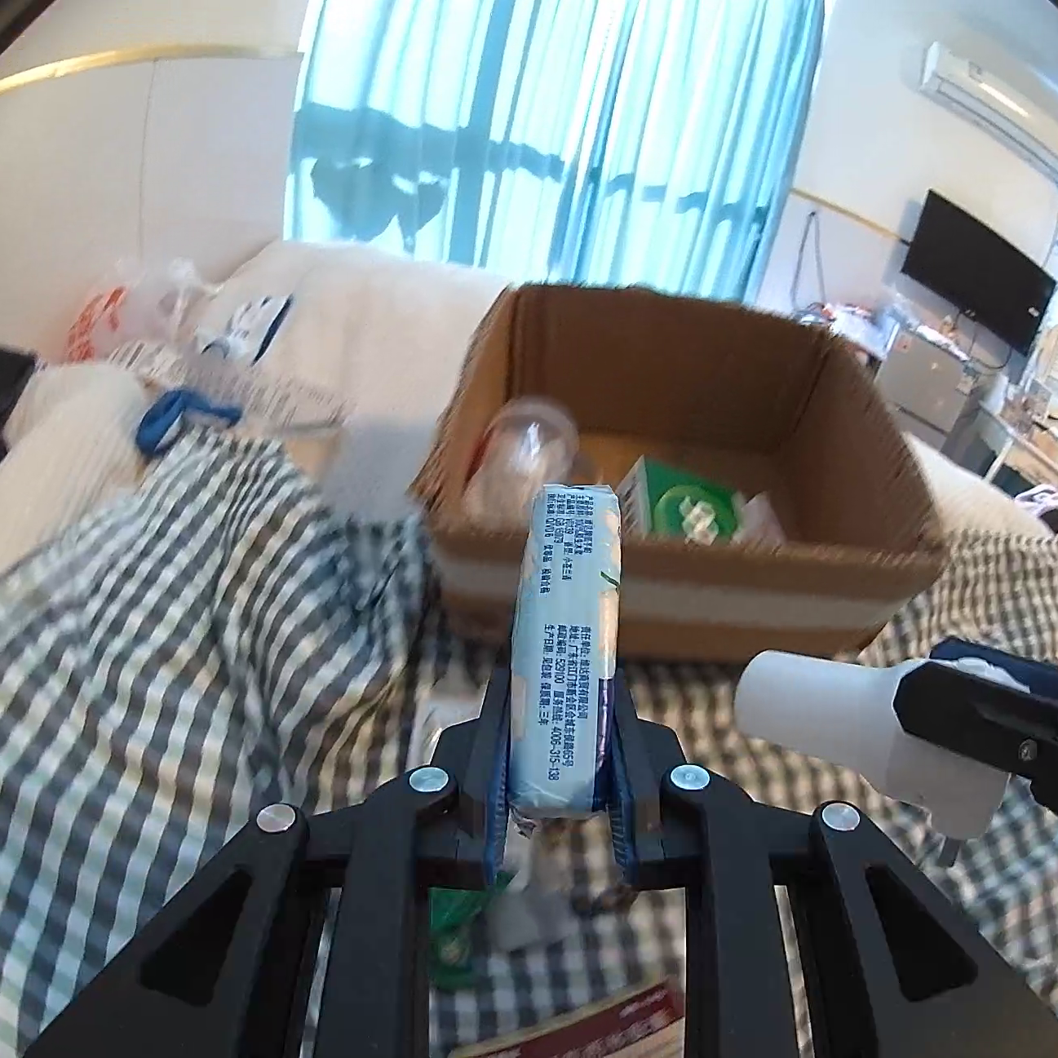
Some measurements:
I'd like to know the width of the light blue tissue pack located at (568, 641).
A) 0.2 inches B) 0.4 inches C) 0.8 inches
C)
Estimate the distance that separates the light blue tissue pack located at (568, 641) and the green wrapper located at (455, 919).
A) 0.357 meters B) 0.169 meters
B)
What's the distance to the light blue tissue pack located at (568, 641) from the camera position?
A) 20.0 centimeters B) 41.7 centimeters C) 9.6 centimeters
C)
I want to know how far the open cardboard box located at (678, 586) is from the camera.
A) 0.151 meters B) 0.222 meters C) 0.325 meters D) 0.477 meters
B)
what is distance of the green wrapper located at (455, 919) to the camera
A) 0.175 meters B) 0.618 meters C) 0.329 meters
A)
